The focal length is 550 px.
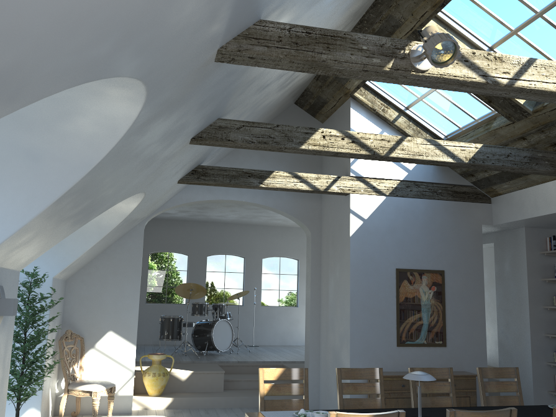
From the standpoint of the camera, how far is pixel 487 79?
3.71m

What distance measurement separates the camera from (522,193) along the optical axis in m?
7.47

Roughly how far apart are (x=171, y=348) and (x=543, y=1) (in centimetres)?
979

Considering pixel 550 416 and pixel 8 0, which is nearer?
pixel 8 0

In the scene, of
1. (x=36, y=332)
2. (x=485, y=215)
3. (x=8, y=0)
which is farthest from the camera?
(x=485, y=215)

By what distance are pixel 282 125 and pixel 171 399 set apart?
15.7ft

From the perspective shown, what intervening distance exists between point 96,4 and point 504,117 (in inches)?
219

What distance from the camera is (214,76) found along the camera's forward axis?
150 inches

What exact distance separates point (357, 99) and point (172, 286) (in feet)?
24.2

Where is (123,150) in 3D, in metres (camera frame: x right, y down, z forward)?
(-1.06, -0.40, 3.77)

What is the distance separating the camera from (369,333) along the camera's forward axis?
7376mm

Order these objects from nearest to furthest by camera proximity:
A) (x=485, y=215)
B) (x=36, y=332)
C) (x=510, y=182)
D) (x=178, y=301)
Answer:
(x=36, y=332) < (x=510, y=182) < (x=485, y=215) < (x=178, y=301)

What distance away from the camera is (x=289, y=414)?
14.2 feet

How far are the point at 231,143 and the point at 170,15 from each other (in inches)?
116

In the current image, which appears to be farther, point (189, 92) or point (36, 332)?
point (36, 332)

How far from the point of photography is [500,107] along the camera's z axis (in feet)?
20.5

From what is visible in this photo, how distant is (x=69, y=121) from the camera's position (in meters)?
3.33

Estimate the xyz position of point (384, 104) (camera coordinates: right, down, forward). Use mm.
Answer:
(1512, -1486, 7835)

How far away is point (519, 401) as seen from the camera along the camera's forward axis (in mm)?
5521

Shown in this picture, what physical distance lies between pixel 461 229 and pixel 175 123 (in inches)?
203

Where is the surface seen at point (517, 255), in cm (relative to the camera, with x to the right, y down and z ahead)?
(361, 71, 832)

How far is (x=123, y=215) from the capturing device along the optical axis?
6.60 m

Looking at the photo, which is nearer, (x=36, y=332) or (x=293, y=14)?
(x=293, y=14)
